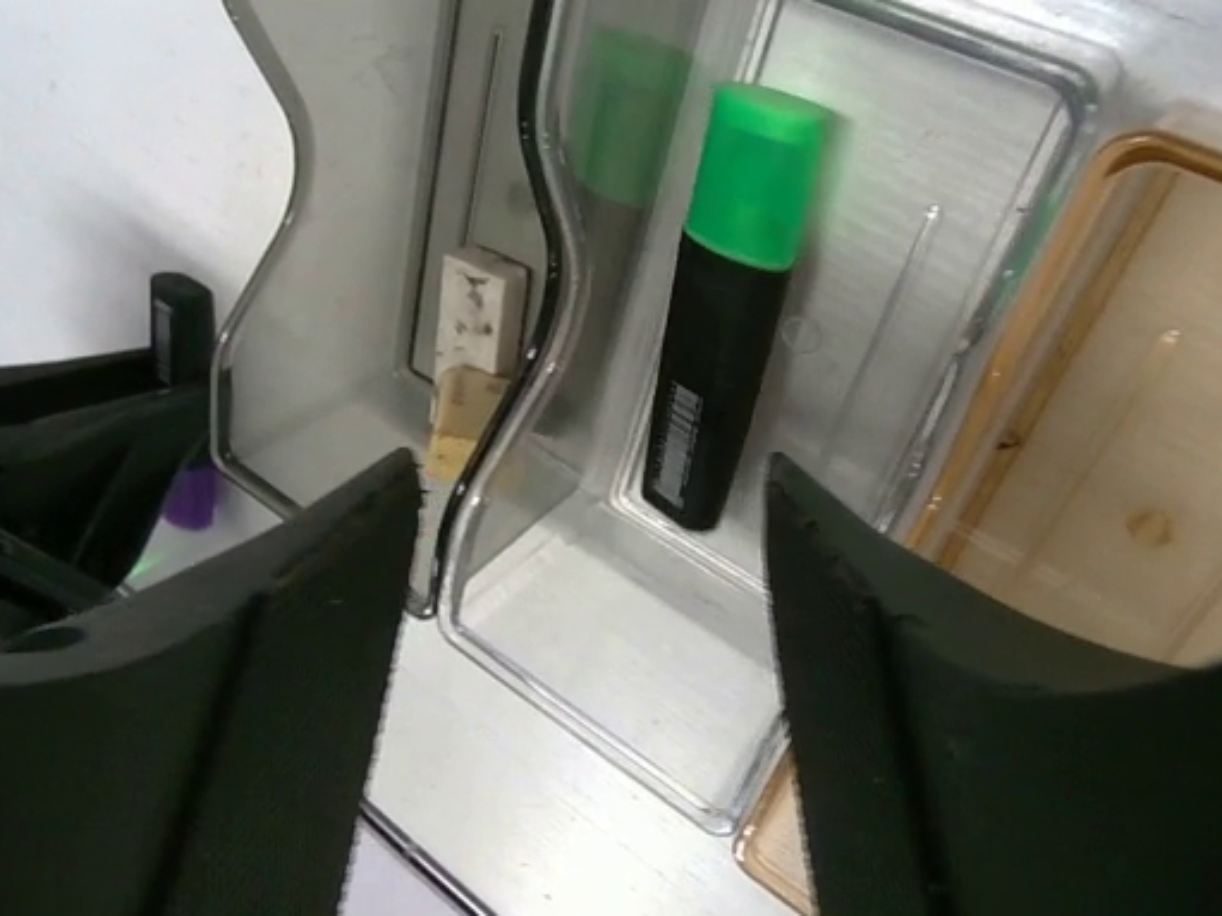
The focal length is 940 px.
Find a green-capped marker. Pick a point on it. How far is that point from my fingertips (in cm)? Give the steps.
Where the fingertips would meet: at (589, 475), depth ≈ 14.9 cm
Green-capped marker: at (768, 139), depth ≈ 18.1 cm
Forward = object depth - fingertip depth = 18.1 - 14.9 = 3.2 cm
Right of the fingertips ≈ 3.3 cm
Down from the fingertips ≈ -6.1 cm
Distance = sqrt(forward^2 + right^2 + down^2) = sqrt(3.2^2 + 3.3^2 + (-6.1)^2) = 7.6 cm
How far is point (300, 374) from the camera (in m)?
0.258
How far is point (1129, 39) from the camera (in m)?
0.161
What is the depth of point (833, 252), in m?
0.204
